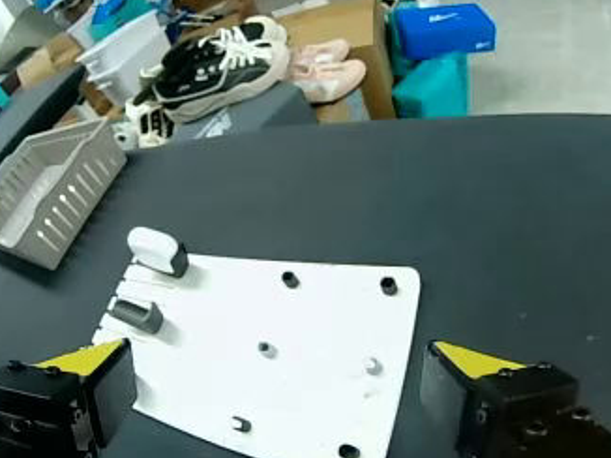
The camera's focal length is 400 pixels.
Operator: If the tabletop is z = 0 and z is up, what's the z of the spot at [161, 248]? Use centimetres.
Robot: Relative to the tabletop, the height of the spot at [161, 248] is 4.8 centimetres.
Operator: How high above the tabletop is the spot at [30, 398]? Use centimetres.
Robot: The spot at [30, 398] is 22.1 centimetres above the tabletop.
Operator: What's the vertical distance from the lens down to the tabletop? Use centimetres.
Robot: The camera is 26.5 centimetres above the tabletop.
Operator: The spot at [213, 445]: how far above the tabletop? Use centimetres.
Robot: Relative to the tabletop, the height of the spot at [213, 445] is 0.0 centimetres.
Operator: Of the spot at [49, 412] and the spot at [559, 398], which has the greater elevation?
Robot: The one that's higher is the spot at [49, 412].
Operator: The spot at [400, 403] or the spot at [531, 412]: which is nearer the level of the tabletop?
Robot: Of the spot at [400, 403] and the spot at [531, 412], the spot at [400, 403] is lower.
